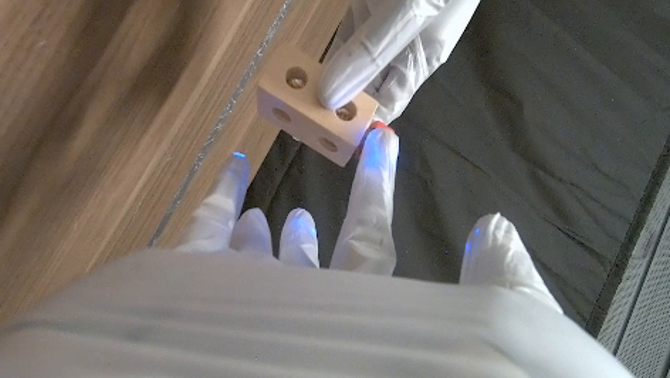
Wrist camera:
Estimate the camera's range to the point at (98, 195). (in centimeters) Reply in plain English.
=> It's 26.0 centimeters away.
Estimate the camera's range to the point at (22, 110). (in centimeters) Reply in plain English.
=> It's 17.6 centimeters away.
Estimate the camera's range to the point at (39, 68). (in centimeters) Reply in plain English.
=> It's 17.6 centimeters away.
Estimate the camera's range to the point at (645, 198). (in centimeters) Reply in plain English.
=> It's 75.5 centimeters away.
